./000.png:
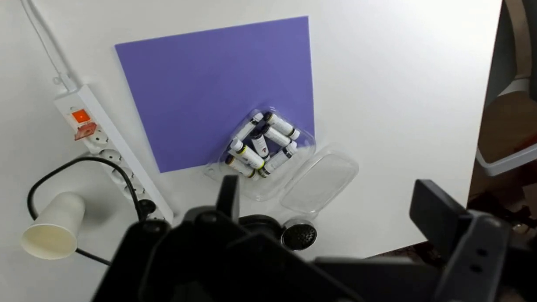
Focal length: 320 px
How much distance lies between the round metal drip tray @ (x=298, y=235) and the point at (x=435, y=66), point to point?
18.9 inches

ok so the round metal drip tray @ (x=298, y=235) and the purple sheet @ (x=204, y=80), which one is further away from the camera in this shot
the round metal drip tray

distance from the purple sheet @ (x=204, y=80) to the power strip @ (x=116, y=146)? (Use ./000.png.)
7.7 inches

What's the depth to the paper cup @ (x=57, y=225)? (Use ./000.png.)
21.6 inches

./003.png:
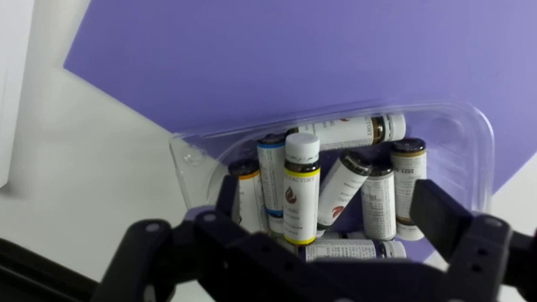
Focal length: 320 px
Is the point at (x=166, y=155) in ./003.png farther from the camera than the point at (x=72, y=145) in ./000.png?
no

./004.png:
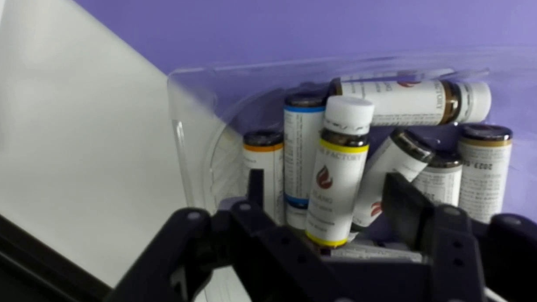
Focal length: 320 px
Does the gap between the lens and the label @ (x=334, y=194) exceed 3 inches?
yes

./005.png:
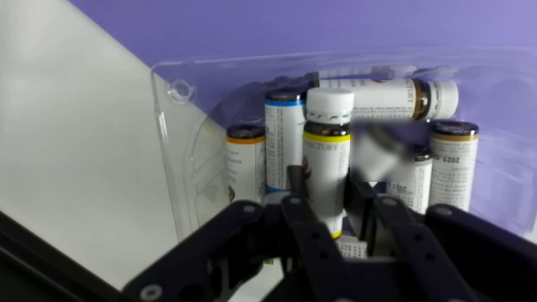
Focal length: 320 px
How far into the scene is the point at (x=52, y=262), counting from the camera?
9.6 inches

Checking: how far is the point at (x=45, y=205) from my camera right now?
9.4 inches

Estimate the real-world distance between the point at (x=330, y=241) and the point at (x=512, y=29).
6.7 inches

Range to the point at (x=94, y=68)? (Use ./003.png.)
8.8 inches

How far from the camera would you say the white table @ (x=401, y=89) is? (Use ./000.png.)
25.9 inches

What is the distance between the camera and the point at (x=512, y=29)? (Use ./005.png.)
7.0 inches

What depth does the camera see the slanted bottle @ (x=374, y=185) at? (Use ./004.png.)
6.7 inches

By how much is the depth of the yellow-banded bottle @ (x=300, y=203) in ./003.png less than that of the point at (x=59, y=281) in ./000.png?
21.6 inches

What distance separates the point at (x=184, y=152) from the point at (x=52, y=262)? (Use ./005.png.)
5.5 inches

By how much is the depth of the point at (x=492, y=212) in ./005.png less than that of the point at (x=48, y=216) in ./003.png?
2.2 inches

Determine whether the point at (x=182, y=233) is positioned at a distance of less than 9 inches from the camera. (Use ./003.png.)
yes

